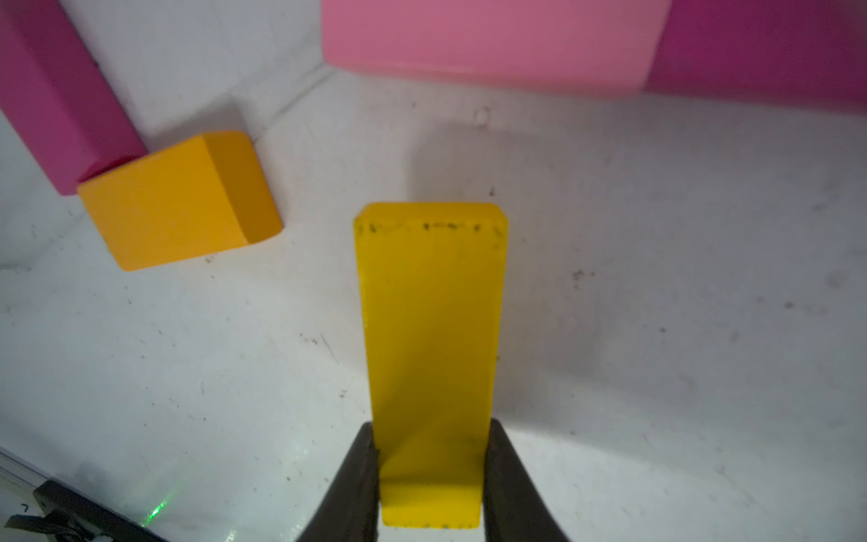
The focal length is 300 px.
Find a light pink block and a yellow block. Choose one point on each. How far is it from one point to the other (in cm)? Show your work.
Light pink block: at (487, 41), depth ≈ 5.3 cm
Yellow block: at (428, 329), depth ≈ 6.6 cm
Offset in the image plane ≈ 5.0 cm
Depth offset = 6.6 - 5.3 = 1.3 cm
Total distance = sqrt(offset in the image plane^2 + depth offset^2) = sqrt(5.0^2 + 1.3^2) = 5.2 cm
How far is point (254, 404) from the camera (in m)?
0.136
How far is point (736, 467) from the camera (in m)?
0.085
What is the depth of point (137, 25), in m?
0.086
